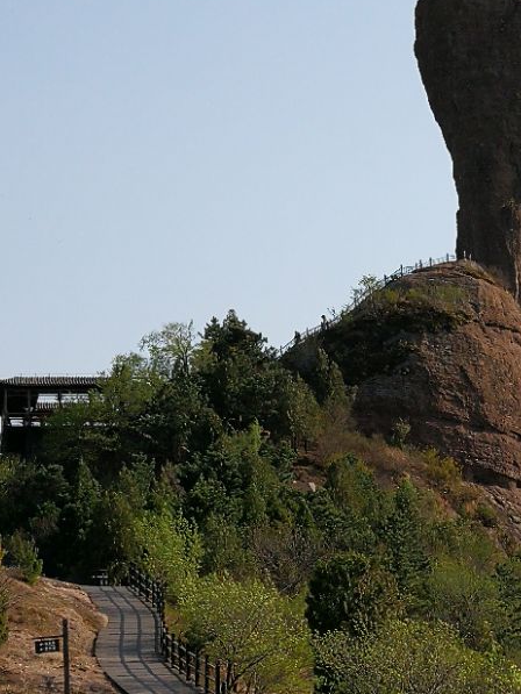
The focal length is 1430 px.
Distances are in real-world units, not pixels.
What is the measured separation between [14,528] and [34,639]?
767 inches

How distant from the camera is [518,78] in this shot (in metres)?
70.3

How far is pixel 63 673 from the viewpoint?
32625 mm

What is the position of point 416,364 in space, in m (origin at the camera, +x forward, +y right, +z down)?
(61.08, 6.66, 0.74)

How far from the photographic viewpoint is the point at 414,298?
2490 inches

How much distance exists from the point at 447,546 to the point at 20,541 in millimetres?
15891

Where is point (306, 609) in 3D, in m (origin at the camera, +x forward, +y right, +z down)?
(30.16, 0.96, 5.58)

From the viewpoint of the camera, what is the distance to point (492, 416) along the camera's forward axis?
60962 mm

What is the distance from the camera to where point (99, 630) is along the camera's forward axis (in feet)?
137

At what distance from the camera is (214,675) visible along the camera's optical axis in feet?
113

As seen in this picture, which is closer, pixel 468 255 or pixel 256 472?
pixel 256 472

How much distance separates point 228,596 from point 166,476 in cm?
2419

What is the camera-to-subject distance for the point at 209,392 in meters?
62.0

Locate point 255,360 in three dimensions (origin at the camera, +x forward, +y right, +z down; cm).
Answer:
(6299, -22, 62)

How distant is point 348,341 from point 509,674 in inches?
1862

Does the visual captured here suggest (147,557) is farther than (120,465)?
No

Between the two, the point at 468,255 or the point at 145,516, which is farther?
the point at 468,255

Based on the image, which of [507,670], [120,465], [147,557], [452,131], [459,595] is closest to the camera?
[507,670]

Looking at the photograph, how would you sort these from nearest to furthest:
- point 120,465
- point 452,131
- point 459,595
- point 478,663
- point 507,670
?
point 507,670 < point 478,663 < point 459,595 < point 120,465 < point 452,131

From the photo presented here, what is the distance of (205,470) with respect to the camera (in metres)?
55.2

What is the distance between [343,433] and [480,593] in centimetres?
2115

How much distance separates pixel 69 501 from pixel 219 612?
25.4 m

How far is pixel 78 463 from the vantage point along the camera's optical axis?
59.4 metres
